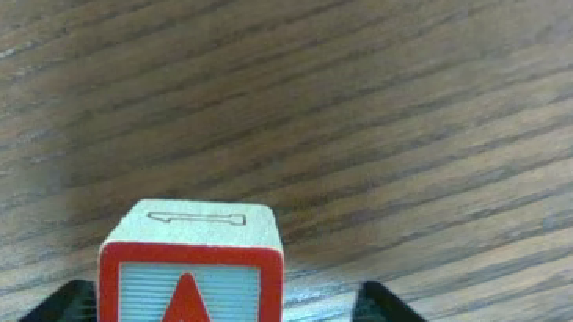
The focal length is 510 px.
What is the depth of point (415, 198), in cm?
11.2
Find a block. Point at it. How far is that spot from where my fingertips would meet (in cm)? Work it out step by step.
Where the fingertips would meet: pixel (215, 306), depth ≈ 9.5 cm
Block: pixel (190, 258), depth ≈ 8.6 cm
Ahead = object depth - fingertip depth = 8.6 - 9.5 = -0.9 cm
Right of the fingertips ≈ -0.4 cm
Down from the fingertips ≈ -1.1 cm
Straight-line distance = √(ahead² + right² + down²) = √((-0.9)² + (-0.4)² + (-1.1)²) = 1.5 cm
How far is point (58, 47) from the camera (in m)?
0.11
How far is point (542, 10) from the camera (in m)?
0.11
